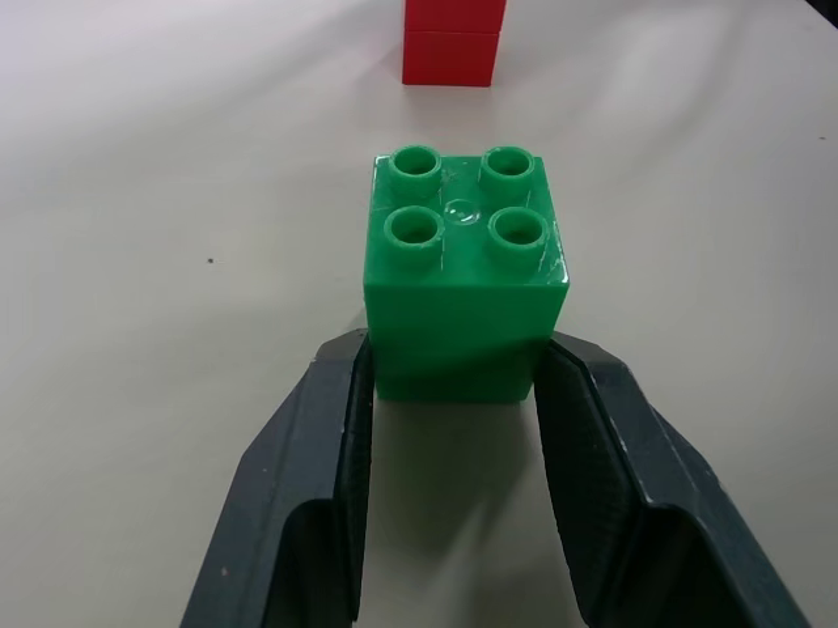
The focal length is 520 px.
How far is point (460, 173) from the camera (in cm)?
9.4
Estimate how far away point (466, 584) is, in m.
0.09
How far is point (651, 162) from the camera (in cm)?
15.9
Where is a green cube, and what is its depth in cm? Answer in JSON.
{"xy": [466, 281], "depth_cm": 7.7}
